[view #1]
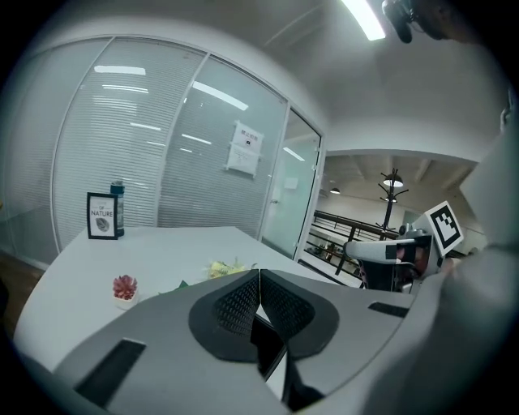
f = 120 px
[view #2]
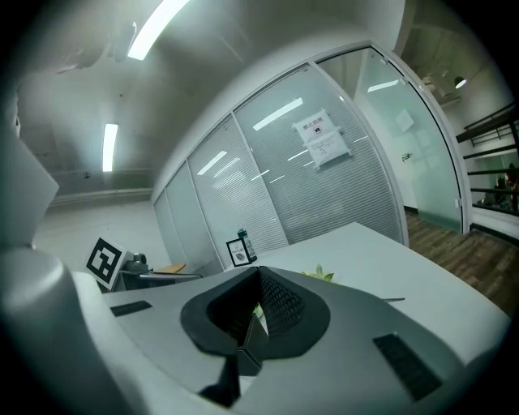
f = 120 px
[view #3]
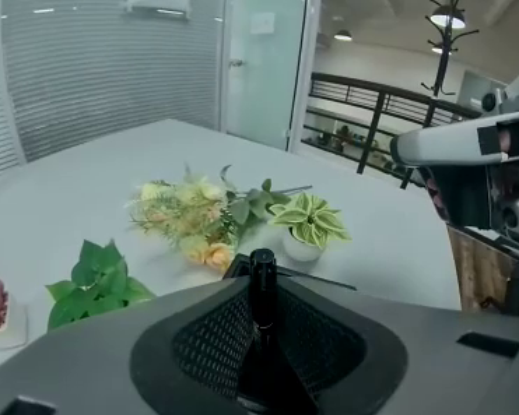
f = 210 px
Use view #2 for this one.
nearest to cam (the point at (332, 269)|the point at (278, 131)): the point at (332, 269)
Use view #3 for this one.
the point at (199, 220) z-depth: 26.2 cm
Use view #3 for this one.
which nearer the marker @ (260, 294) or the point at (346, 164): the marker @ (260, 294)
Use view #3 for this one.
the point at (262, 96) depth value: 192.5 cm
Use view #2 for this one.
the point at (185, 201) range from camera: 199.6 cm
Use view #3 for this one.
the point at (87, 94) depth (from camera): 66.9 cm
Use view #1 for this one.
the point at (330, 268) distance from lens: 184.0 cm
